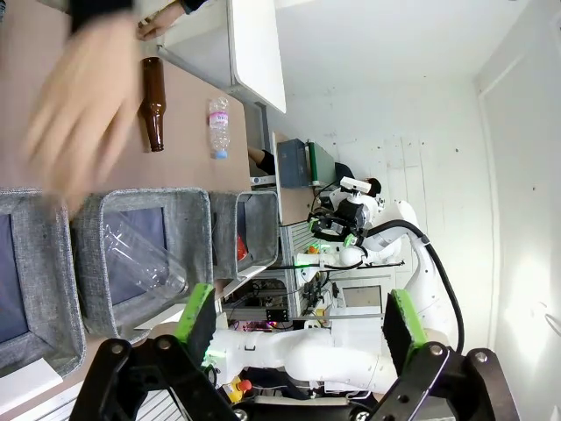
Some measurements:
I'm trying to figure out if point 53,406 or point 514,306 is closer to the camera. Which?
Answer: Point 53,406.
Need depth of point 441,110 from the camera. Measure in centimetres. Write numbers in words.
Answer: Three hundred twelve centimetres.
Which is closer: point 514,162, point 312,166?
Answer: Point 312,166.
